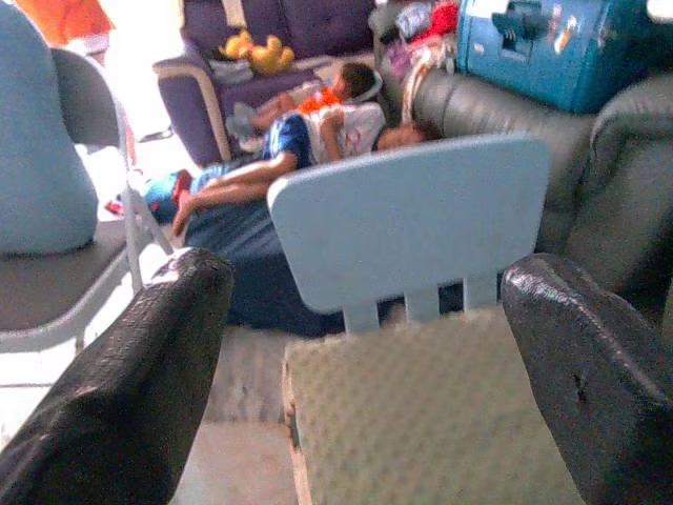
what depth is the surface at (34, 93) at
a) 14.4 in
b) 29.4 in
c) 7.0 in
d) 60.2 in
b
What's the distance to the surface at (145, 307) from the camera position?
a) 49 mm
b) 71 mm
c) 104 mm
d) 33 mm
b
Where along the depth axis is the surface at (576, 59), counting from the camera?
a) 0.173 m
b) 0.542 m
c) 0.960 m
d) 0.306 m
c
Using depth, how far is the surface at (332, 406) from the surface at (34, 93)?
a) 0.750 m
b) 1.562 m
a
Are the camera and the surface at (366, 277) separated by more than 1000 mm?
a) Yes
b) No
b
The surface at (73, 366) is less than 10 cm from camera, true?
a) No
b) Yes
b
